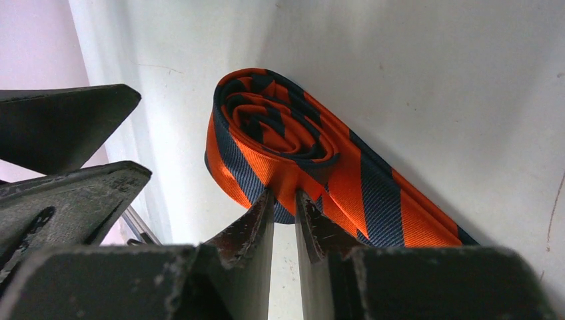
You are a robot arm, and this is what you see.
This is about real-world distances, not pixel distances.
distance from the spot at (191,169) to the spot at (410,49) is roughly 25.2 centimeters
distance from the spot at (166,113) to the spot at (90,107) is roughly 15.1 centimeters
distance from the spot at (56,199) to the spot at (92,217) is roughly 1.6 centimeters
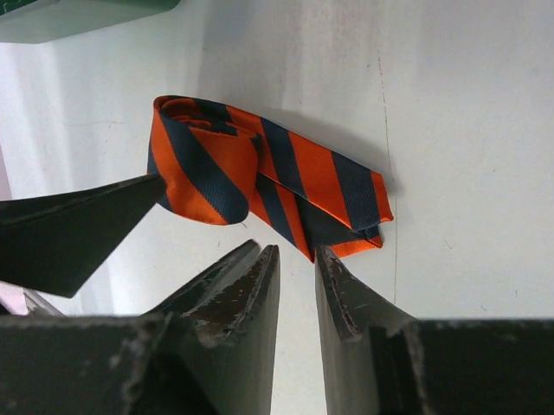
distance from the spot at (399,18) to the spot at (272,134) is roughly 9.6 centimeters
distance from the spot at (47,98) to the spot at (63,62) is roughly 7.2 centimeters
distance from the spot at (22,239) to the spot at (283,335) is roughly 18.4 centimeters
